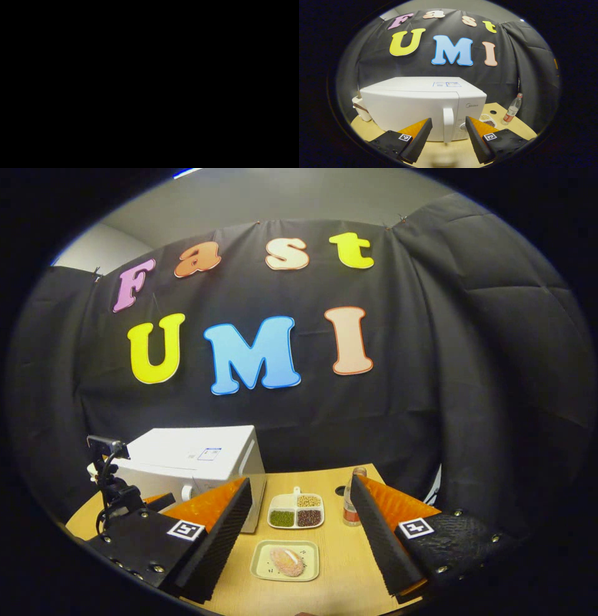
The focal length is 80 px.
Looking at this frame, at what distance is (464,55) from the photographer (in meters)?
0.573

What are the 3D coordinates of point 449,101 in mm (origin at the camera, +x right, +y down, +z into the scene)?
(2, 38, 155)

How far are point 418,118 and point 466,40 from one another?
70.2 centimetres

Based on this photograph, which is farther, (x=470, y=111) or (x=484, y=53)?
(x=484, y=53)

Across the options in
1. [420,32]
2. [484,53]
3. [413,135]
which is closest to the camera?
[413,135]

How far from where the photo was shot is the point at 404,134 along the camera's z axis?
69mm

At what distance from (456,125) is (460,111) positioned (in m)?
0.062

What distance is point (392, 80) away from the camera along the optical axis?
294 mm

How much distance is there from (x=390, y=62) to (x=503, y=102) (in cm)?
120.4

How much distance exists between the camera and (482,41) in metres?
0.544

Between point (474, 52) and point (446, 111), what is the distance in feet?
2.060

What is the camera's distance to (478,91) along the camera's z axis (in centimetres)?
17.6

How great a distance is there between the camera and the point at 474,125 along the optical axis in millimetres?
105

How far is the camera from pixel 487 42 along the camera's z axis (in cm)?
55.1

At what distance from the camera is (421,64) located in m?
0.539

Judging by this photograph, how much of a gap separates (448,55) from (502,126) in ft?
2.236

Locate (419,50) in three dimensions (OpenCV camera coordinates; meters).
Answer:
(-0.231, -0.325, 0.506)

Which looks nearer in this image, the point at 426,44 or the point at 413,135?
the point at 413,135

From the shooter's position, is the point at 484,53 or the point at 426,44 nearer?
the point at 426,44

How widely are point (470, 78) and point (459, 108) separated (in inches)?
20.19

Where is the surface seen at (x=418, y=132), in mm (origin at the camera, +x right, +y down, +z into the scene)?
(-46, 80, 85)

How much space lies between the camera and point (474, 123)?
110 mm

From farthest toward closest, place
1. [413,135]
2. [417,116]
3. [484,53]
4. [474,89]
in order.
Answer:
[484,53], [474,89], [417,116], [413,135]
